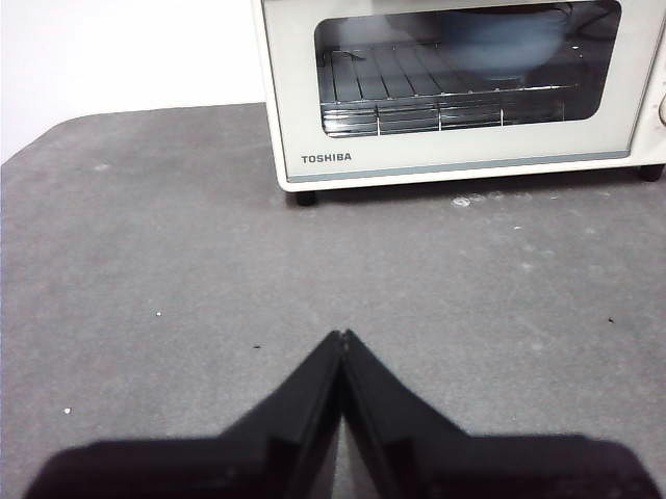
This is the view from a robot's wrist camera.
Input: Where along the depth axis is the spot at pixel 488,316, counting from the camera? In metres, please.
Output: 0.302 m
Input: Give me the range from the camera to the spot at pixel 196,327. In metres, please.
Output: 0.308 m
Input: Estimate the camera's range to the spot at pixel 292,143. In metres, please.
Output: 0.391 m
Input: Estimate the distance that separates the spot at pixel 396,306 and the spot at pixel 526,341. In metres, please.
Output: 0.082 m
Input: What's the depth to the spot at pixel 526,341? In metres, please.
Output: 0.282 m
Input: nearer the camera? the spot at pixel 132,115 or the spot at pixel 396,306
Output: The spot at pixel 396,306
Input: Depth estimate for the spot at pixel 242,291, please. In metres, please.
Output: 0.337 m
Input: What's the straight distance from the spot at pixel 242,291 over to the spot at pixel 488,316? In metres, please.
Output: 0.168 m
